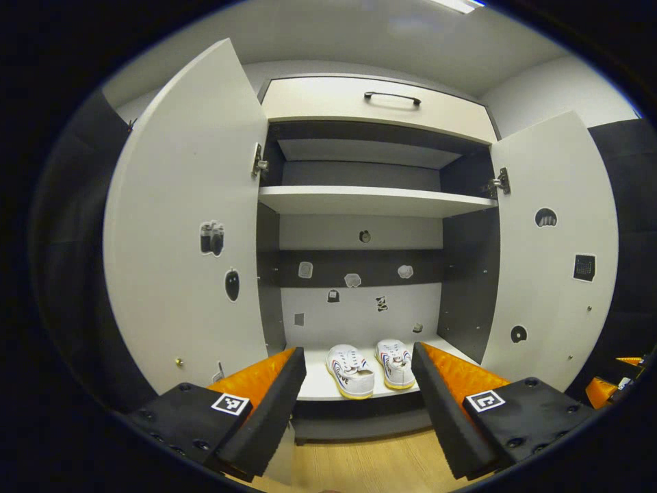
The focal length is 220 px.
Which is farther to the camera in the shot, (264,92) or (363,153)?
(363,153)

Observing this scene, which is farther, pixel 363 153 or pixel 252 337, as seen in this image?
pixel 363 153

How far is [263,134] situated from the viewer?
0.337 metres

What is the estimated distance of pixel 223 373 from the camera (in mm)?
184

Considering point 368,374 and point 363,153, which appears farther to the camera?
point 363,153

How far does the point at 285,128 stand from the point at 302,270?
0.428 meters

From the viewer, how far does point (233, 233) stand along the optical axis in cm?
26.0

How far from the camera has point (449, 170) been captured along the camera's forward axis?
21.84 inches

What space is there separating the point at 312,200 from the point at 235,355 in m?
0.343

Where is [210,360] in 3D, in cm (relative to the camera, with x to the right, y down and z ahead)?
(-12.2, 12.6, 16.7)

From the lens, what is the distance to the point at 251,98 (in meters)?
0.240

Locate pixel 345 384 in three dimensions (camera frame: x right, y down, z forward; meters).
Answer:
(0.023, 0.315, 0.360)

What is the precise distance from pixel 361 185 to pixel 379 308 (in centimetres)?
43.0

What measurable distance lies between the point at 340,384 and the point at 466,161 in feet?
2.287

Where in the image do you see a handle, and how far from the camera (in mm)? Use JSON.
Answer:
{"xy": [393, 95], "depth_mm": 351}

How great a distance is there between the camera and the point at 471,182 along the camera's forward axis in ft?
1.507

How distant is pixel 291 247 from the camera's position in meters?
0.629

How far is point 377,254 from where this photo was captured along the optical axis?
63.3 cm
